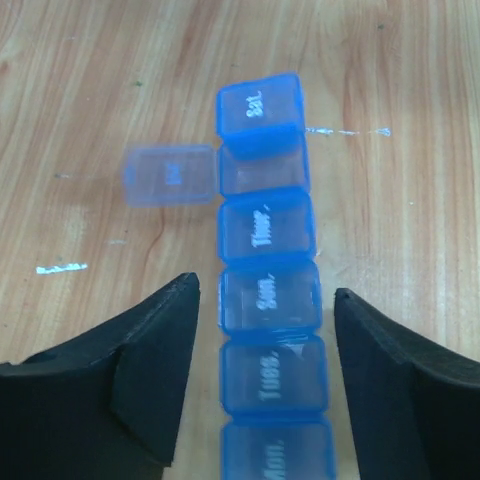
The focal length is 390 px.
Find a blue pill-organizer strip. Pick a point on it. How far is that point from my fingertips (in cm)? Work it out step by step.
Where the fingertips would meet: at (260, 292), depth ~ 14.9 cm
Blue pill-organizer strip: at (277, 437), depth ~ 13.3 cm
Ahead = object depth - fingertip depth = 13.3 - 14.9 = -1.6 cm
Right of the fingertips ~ 0.6 cm
Down from the fingertips ~ 4.8 cm
Straight-line distance = sqrt(ahead**2 + right**2 + down**2) = sqrt((-1.6)**2 + 0.6**2 + 4.8**2) = 5.1 cm
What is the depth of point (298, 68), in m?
0.21
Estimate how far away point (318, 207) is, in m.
0.18
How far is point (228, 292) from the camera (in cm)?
15.2
